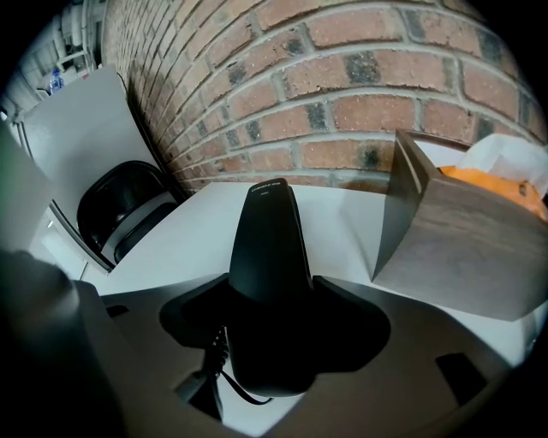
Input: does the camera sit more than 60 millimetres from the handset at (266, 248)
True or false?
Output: True
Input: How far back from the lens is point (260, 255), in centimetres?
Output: Roughly 10.2 centimetres.
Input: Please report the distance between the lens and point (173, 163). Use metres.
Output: Around 0.558 metres.
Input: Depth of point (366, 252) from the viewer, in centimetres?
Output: 11.5 centimetres.
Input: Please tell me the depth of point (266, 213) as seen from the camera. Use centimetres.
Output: Looks like 12.1 centimetres.
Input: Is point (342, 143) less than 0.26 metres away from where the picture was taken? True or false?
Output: True
